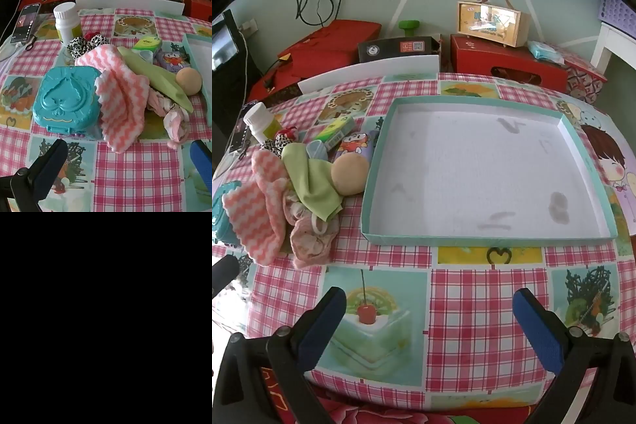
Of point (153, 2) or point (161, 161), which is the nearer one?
point (161, 161)

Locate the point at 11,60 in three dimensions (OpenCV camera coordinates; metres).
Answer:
(-0.266, -0.119, 0.323)

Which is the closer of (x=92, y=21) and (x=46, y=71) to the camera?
(x=46, y=71)

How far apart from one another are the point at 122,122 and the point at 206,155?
0.436 feet

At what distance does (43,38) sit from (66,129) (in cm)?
33.0

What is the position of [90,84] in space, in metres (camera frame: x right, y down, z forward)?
(-0.017, -0.024, 0.159)

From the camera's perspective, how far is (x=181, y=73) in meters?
0.212

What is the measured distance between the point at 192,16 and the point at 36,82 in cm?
59.1

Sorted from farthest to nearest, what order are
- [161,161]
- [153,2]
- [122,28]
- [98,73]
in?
[153,2] > [122,28] > [161,161] > [98,73]

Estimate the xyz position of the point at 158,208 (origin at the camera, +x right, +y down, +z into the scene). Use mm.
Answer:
(65, 142, 151)

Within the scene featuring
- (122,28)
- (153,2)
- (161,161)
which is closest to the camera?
(161,161)

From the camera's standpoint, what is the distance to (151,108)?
0.198m

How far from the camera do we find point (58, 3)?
533 millimetres

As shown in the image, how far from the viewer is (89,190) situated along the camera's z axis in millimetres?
177

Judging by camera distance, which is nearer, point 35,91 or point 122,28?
point 35,91

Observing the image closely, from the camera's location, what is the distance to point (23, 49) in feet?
1.124

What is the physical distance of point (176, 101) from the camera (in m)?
0.187

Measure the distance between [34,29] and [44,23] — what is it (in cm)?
4.0

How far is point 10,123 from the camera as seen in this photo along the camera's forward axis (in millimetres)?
238

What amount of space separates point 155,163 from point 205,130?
0.106m

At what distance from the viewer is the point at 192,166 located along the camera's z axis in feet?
0.576

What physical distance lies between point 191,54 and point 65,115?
266 millimetres

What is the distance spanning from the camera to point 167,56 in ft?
0.844
